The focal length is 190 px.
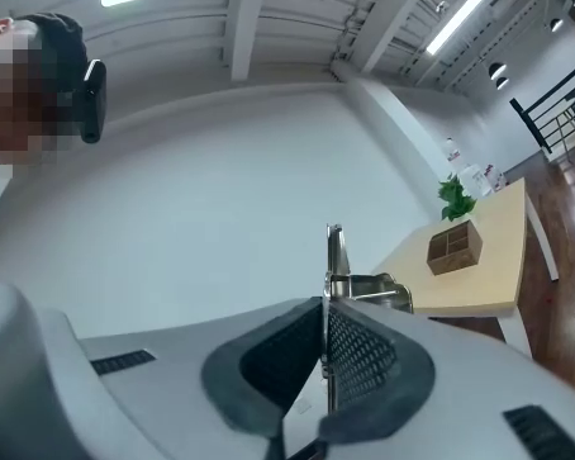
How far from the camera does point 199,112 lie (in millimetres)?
1324

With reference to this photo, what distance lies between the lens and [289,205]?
127.3 cm

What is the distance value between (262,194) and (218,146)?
19.09 inches

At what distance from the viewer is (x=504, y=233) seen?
0.48m

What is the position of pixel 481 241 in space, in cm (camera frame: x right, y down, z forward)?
(81.2, 7.9, 56.1)

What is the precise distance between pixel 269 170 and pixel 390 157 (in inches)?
48.86

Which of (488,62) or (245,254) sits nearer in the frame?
(245,254)

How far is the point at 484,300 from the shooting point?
35.5 cm

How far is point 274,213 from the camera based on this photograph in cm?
123.9

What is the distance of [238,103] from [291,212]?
3.446ft

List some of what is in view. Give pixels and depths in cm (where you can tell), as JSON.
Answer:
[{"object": "green plant", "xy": [456, 194], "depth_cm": 68.4}, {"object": "small wooden box", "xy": [454, 246], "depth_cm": 62.5}, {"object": "board", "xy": [334, 252]}]

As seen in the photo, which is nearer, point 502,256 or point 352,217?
point 502,256

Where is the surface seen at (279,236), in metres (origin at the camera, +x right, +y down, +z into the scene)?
(-0.052, 0.040, 1.208)

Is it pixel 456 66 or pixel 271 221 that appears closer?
pixel 271 221

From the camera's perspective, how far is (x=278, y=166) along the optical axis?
1331mm

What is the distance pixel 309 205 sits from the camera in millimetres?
1303

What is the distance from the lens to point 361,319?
83 mm

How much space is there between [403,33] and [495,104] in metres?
3.13
